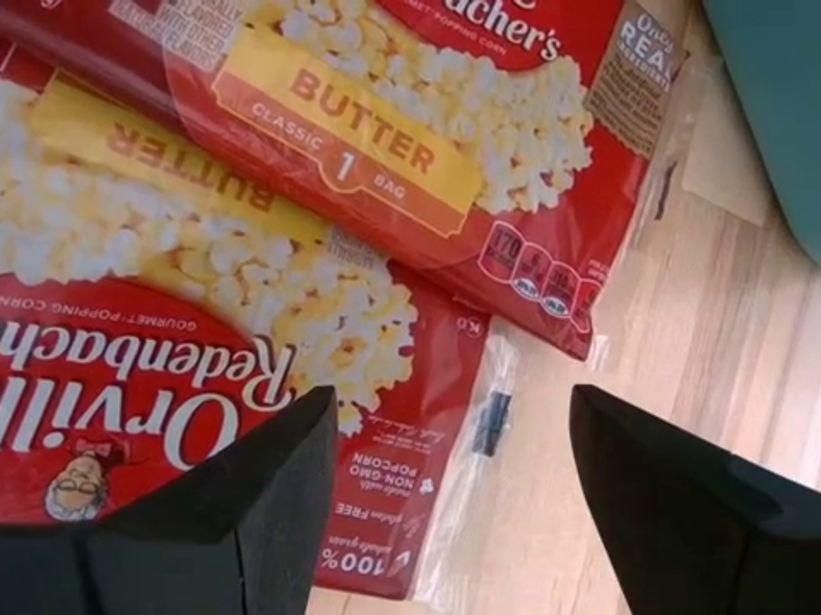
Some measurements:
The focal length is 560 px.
(1) Would you say the popcorn bag at [448, 118] is less than 1.9 inches from the gripper's fingertips? Yes or no?
Solution: No
